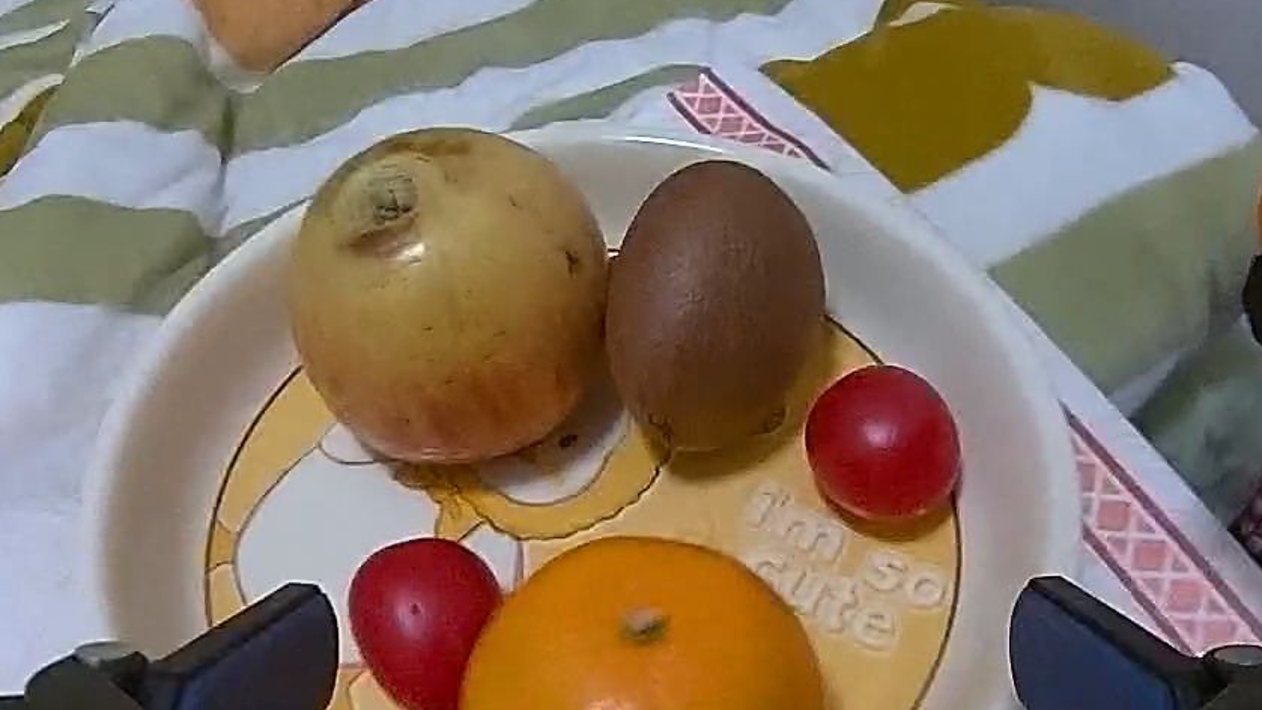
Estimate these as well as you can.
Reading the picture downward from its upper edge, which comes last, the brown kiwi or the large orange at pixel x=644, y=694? The large orange.
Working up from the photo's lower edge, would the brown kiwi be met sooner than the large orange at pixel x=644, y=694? No.
